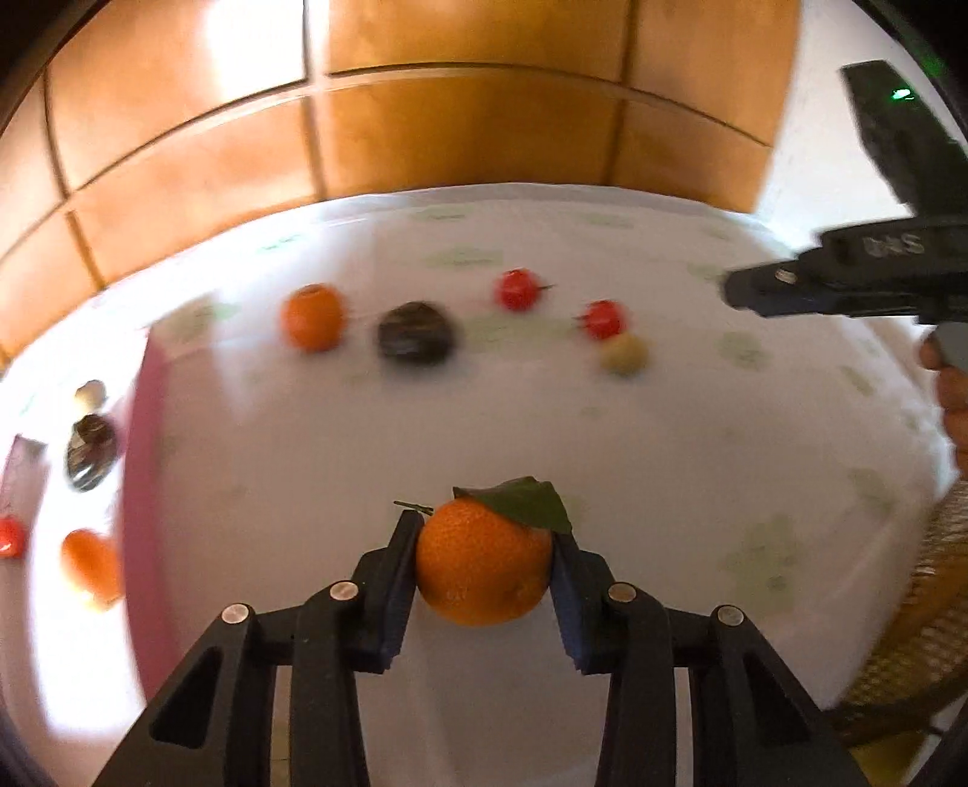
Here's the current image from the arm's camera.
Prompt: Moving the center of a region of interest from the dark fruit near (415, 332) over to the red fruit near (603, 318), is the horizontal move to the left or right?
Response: right

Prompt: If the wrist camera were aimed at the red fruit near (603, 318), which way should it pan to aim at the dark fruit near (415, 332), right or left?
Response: left

